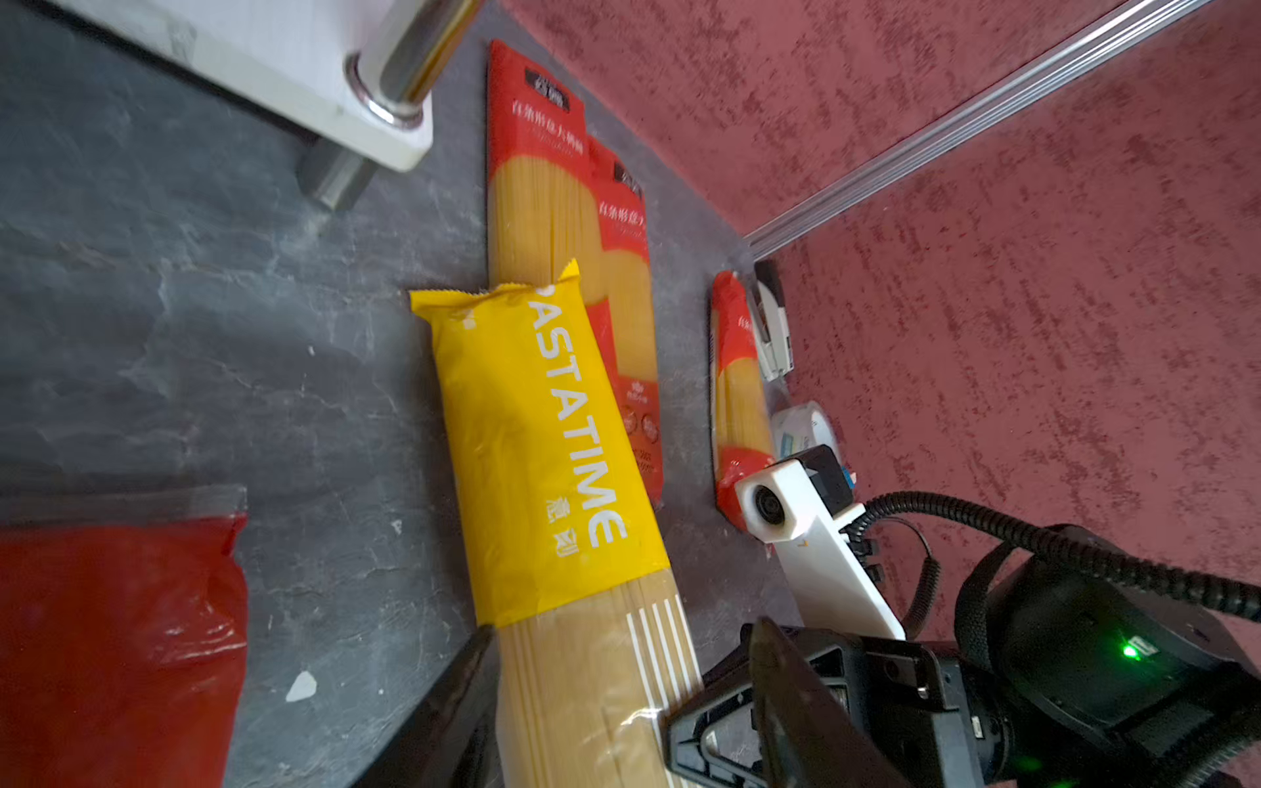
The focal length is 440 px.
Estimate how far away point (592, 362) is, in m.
0.216
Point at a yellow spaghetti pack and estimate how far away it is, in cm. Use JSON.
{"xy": [562, 537], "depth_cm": 18.1}
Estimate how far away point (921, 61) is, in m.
0.540
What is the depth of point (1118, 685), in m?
0.170
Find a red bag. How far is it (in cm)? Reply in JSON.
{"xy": [120, 572], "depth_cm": 11.4}
